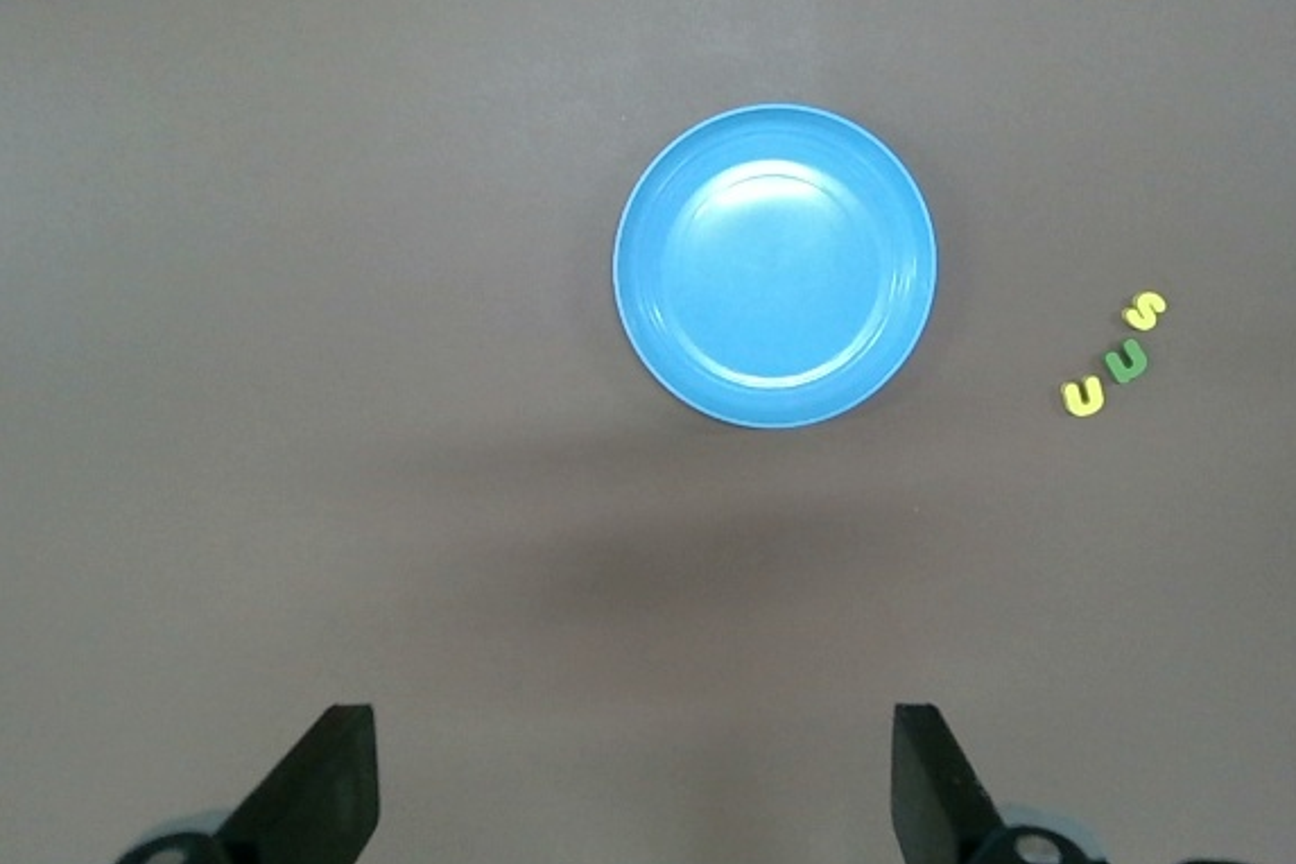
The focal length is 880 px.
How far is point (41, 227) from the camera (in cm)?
55.0
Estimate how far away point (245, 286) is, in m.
0.558
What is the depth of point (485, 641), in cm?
60.2
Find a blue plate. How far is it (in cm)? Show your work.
Location: (776, 265)
Edge pixels: (611, 266), (937, 266)
Apparent size = 937 - 611 = 326 px
Physical size ≈ 20.0 cm
Depth = focal length * physical size / apparent size = 880 * 20.0 / 326 = 54.0 cm
